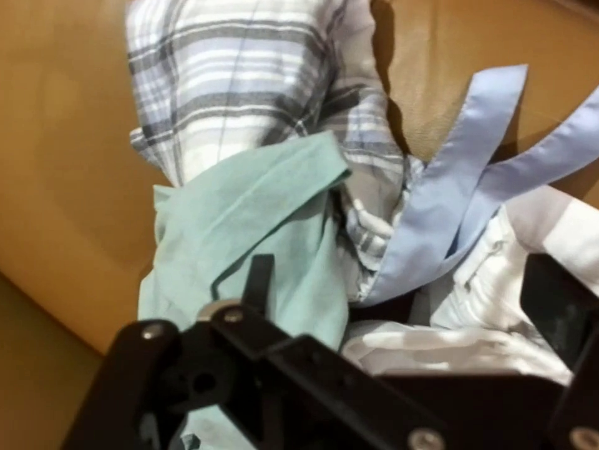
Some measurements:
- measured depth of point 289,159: 23 centimetres.
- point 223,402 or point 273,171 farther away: Point 273,171.
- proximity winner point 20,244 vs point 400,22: Point 400,22.
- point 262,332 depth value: 11 centimetres.
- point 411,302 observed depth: 30 centimetres.
